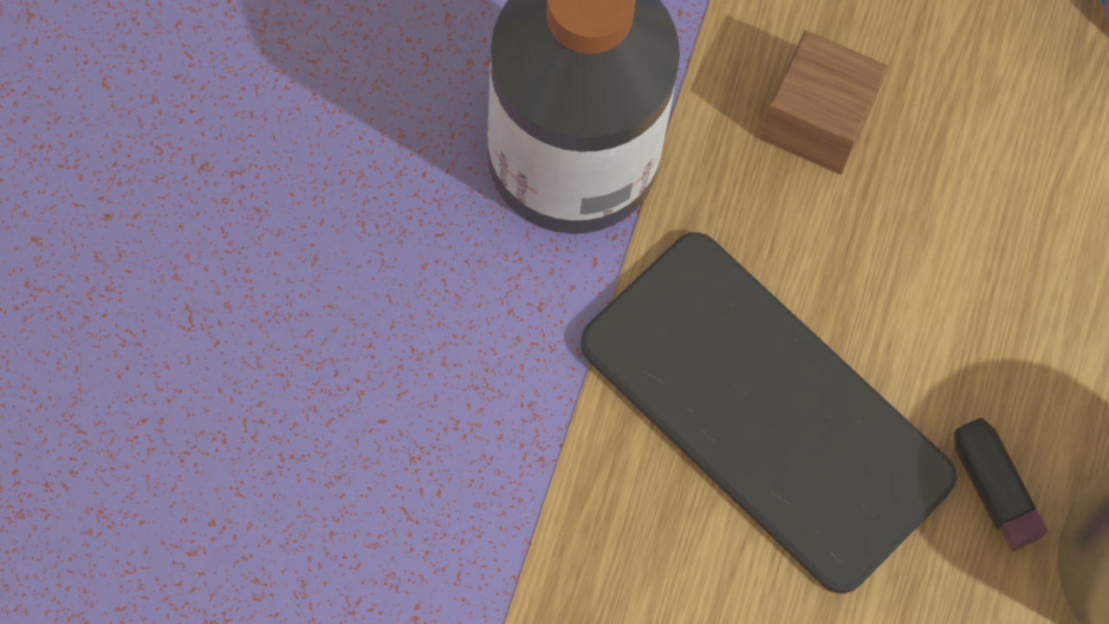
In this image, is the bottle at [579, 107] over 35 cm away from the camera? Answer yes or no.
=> Yes.
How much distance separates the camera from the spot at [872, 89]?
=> Estimated at 95.7 cm.
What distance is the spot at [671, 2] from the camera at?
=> About 100.5 cm.
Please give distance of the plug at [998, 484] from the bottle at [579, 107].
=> My estimate is 21.4 cm.
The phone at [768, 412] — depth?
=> The depth is 94.1 cm.
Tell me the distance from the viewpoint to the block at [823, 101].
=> The depth is 95.4 cm.
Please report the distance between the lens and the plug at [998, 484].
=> That's 92.8 cm.
